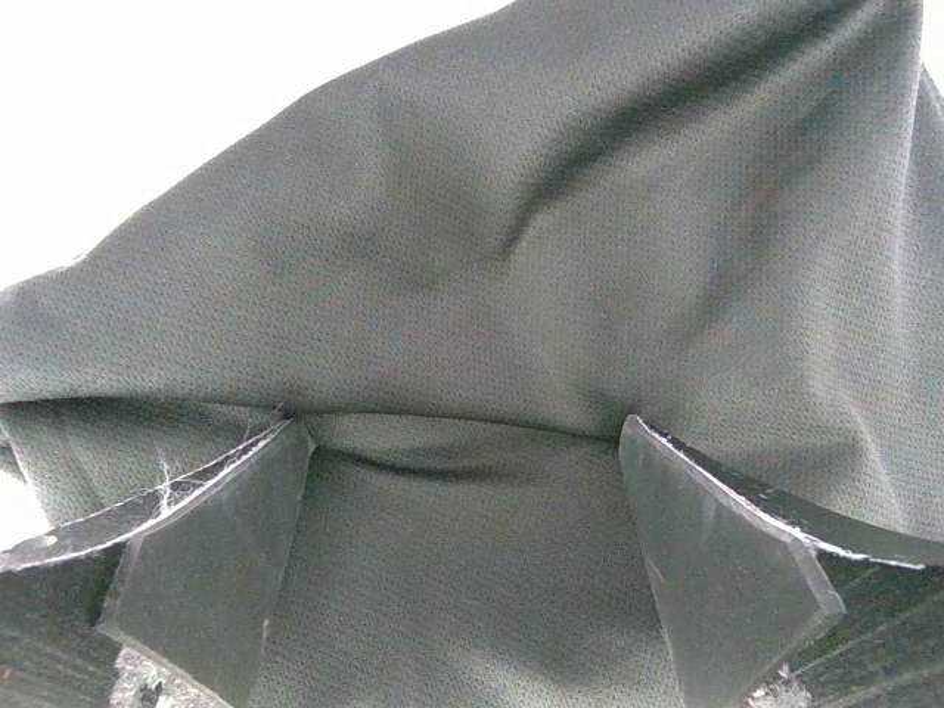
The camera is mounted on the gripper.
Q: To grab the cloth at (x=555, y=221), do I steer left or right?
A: right
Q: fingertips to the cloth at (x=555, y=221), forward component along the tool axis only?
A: 36 millimeters
